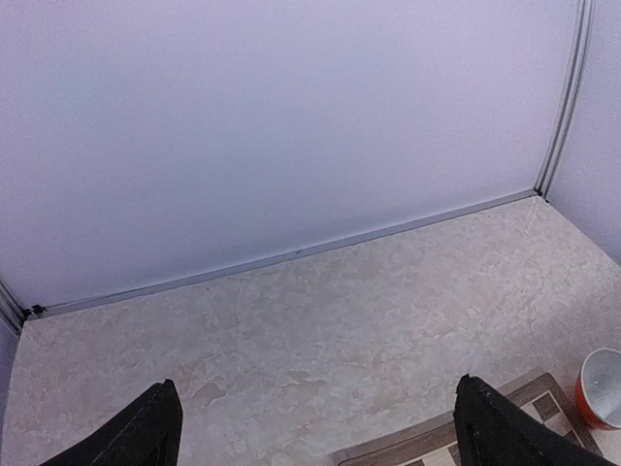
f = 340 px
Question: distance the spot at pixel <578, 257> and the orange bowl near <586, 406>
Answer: Approximately 14.3 in.

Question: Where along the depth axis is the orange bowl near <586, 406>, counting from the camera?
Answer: Approximately 10.7 in.

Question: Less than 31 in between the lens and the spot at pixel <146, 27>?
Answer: Yes.

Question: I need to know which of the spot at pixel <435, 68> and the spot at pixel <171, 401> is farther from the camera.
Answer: The spot at pixel <435, 68>.

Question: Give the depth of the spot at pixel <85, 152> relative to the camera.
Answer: Approximately 14.9 in.

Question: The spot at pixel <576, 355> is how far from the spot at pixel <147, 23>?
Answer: Approximately 28.3 in.

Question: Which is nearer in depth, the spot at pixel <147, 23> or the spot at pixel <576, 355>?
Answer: The spot at pixel <147, 23>.

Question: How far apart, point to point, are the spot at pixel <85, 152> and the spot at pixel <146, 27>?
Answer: Approximately 7.1 in.

